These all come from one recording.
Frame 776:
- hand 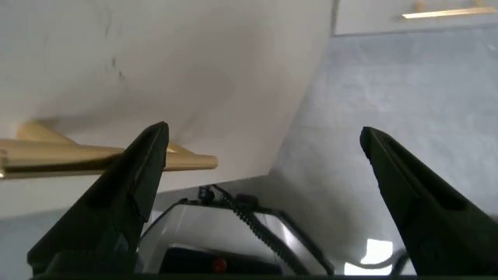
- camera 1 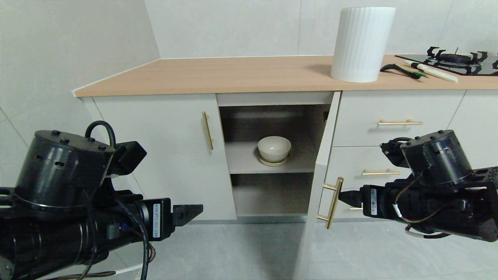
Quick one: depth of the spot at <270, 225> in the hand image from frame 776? Seen from the camera, the spot at <270, 225> in the hand image from frame 776 lies at a depth of 19.4 inches.
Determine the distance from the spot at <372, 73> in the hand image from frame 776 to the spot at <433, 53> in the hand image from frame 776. Between the spot at <372, 73> in the hand image from frame 776 and the spot at <433, 53> in the hand image from frame 776, the distance is 6.1 inches.
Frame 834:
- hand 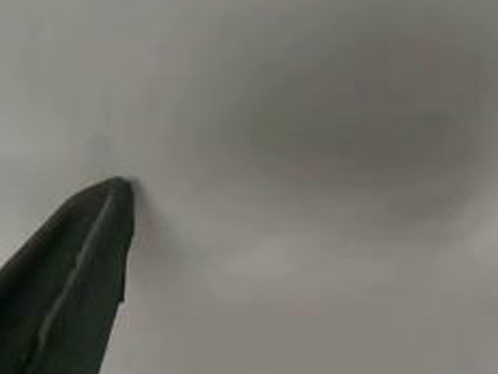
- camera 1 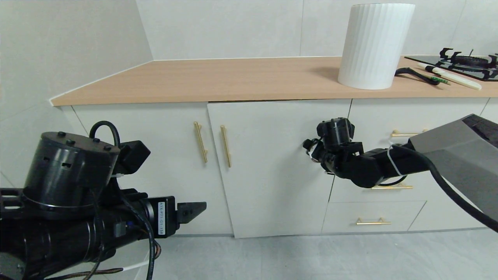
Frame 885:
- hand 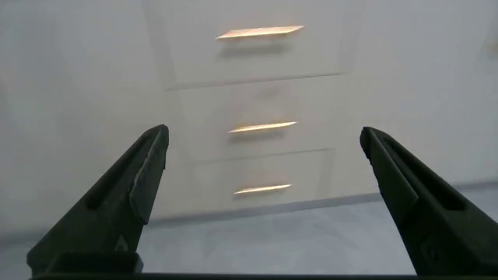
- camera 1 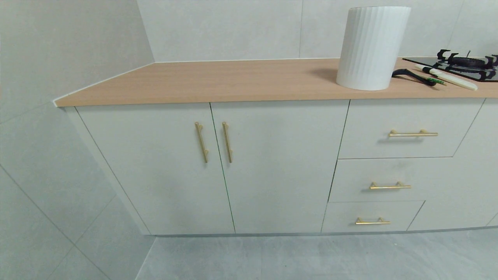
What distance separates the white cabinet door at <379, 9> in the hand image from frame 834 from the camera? The white cabinet door at <379, 9> in the hand image from frame 834 is at a depth of 4.6 inches.
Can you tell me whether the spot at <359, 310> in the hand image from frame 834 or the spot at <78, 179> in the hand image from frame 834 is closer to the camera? Out of the spot at <359, 310> in the hand image from frame 834 and the spot at <78, 179> in the hand image from frame 834, closest to the camera is the spot at <78, 179> in the hand image from frame 834.
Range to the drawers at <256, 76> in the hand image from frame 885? The camera sees the drawers at <256, 76> in the hand image from frame 885 at a depth of 23.4 inches.
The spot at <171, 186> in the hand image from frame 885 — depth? The camera's distance to the spot at <171, 186> in the hand image from frame 885 comes out to 30.9 inches.
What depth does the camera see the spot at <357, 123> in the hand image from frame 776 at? The spot at <357, 123> in the hand image from frame 776 appears at a camera distance of 27.4 inches.
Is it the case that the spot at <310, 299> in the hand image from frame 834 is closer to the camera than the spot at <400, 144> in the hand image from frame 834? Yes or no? No
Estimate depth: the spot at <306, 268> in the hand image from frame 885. Looking through the camera, the spot at <306, 268> in the hand image from frame 885 is about 28.8 inches away.
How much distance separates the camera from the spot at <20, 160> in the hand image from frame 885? From where the picture was taken, the spot at <20, 160> in the hand image from frame 885 is about 26.0 inches away.
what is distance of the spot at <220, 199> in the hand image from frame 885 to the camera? From the lens, the spot at <220, 199> in the hand image from frame 885 is about 33.5 inches away.
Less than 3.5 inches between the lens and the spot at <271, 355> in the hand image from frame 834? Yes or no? No
